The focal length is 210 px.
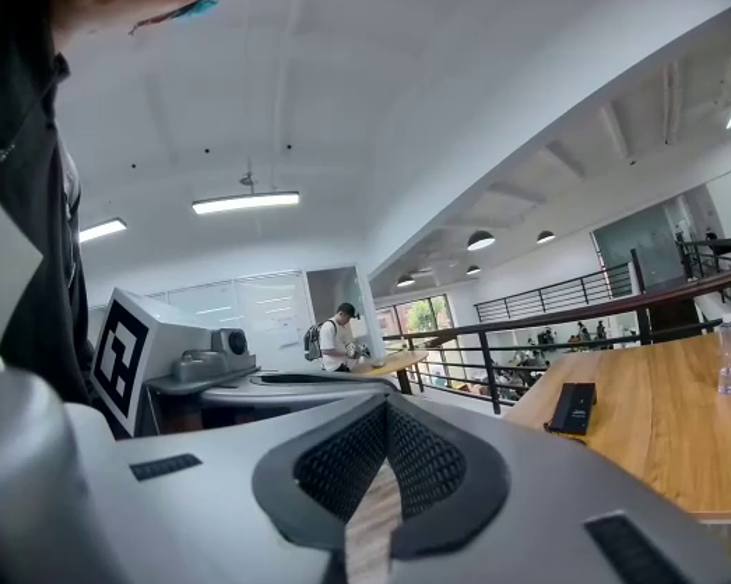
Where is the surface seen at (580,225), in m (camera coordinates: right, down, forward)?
(4.823, -1.563, 3.304)

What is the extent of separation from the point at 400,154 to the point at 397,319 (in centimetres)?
455.9

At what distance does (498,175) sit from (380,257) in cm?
170.5

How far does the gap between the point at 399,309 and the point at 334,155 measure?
4481mm

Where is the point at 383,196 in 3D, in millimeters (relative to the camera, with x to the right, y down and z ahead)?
(202, -1149, 2413)

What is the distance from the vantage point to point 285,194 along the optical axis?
5.808 ft

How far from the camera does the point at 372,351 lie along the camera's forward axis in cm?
285.6

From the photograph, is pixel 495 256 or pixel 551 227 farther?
pixel 495 256

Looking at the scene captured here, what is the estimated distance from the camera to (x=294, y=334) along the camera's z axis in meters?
2.569

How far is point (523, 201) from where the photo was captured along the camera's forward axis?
3.785 meters

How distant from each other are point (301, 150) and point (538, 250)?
18.960 feet

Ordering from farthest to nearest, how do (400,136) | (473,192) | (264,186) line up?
(264,186) > (400,136) > (473,192)

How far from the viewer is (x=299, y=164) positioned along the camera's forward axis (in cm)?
225.0

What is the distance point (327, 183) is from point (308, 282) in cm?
136.0

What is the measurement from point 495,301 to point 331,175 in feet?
18.748

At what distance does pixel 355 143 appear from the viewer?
6.986 ft

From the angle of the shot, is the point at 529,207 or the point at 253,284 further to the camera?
the point at 529,207

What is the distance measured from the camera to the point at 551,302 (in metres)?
4.222

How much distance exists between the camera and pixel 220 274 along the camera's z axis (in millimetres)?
2474

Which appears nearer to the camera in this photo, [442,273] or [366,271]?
[366,271]

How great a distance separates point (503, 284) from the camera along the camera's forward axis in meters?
5.500

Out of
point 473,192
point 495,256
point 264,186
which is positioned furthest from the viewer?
point 495,256

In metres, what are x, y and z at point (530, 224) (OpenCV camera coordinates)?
(4.188, -1.786, 4.380)
